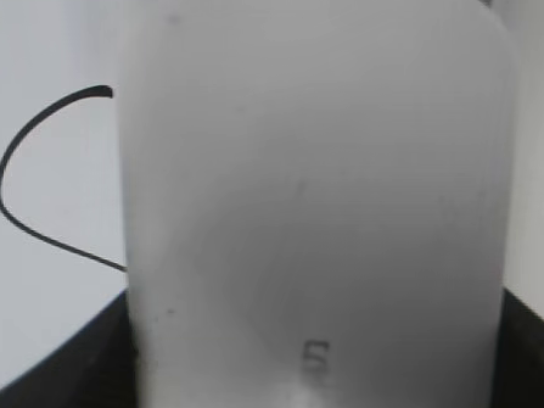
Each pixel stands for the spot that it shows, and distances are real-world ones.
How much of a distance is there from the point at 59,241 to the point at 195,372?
5.27 inches

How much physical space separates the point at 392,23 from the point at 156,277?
0.175 feet

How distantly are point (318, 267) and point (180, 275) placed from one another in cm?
2.2

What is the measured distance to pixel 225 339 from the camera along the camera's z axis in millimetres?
98

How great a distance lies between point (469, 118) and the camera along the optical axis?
89 mm

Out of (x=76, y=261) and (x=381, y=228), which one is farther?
(x=76, y=261)

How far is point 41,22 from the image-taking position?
19.5 cm

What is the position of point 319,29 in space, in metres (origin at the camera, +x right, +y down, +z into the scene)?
(0.007, -0.025, 0.086)

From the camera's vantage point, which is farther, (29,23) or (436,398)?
(29,23)

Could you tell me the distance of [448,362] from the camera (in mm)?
98

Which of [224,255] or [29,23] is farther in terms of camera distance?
[29,23]

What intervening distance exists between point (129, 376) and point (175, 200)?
0.029m

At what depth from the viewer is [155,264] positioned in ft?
0.316

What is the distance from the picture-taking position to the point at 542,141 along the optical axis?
0.671 feet

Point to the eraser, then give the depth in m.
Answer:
[314,240], 0.094 m

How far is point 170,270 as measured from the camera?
0.316 feet

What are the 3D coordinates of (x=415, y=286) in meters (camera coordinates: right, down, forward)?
(0.023, 0.013, 0.095)

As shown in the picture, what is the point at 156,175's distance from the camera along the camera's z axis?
9.3 centimetres
